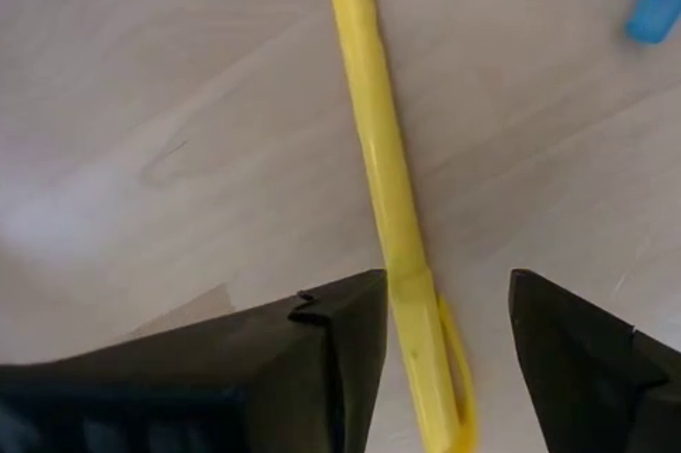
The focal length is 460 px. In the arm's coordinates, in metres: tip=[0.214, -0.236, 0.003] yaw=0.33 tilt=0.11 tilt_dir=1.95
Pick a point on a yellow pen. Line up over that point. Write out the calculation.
Yellow pen: pixel (387, 206)
Going straight down, the gripper lands at: (432, 279)
Error right in the picture ≈ -0.010 m
Error up in the picture ≈ 0.019 m
Picture right, in the arm's axes = (cos(yaw), sin(yaw)) = (cos(0.33), sin(0.33)) = (0.946, 0.324)
Picture up, in the arm's axes = (-sin(yaw), cos(yaw)) = (-0.324, 0.946)
Move = error right × picture right + error up × picture up = -0.010 × (0.946, 0.324) + 0.019 × (-0.324, 0.946) = (-0.016, 0.015) m
New position = tip + move = (0.214, -0.236) + (-0.016, 0.015) = (0.198, -0.221) m
Distance to move = √((-0.016)² + 0.015²) = 0.022 m
Already lined up (within 0.02 m)? 0.022 ≥ 0.02, so no
